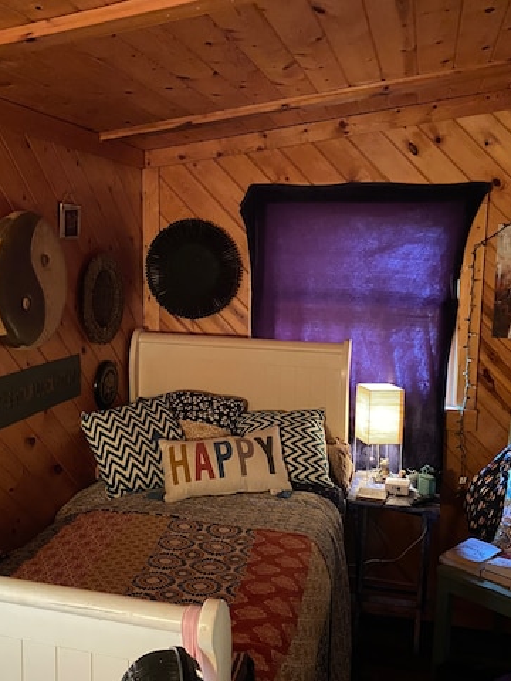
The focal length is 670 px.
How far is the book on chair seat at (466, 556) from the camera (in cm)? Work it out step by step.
Edges: (439, 560), (501, 551)
Physical size ≈ 24.6 cm
Size in pixels = √((501 − 439)² + (560 − 551)²) = 63 px
Depth = focal length × physical size ÷ size in pixels = 670 × 24.6 ÷ 63 = 261.6 cm
